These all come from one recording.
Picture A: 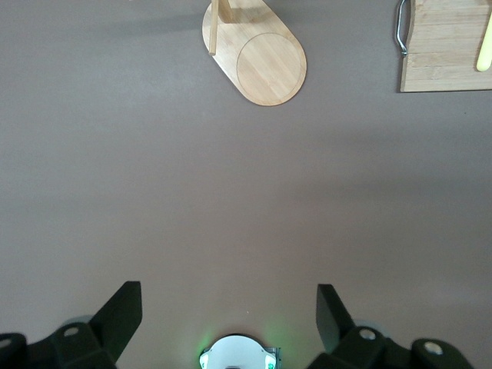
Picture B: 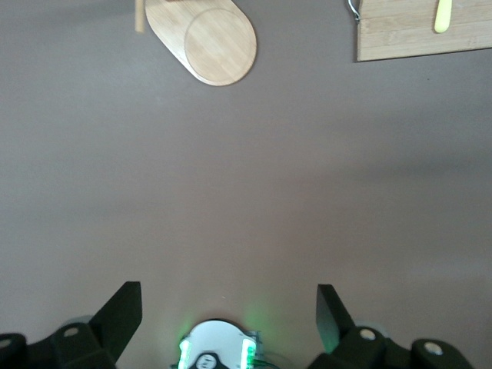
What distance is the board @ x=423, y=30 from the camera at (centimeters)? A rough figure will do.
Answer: 50 cm.
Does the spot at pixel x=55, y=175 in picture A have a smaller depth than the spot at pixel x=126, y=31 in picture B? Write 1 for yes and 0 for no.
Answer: 0
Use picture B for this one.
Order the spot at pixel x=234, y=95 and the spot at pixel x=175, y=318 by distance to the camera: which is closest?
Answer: The spot at pixel x=234, y=95.
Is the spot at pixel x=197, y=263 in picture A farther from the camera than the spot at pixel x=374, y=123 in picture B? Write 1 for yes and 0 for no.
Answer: 1
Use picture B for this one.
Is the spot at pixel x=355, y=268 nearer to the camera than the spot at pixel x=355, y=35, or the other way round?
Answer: The spot at pixel x=355, y=35.
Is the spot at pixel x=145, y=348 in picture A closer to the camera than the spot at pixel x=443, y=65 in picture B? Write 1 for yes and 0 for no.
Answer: 0
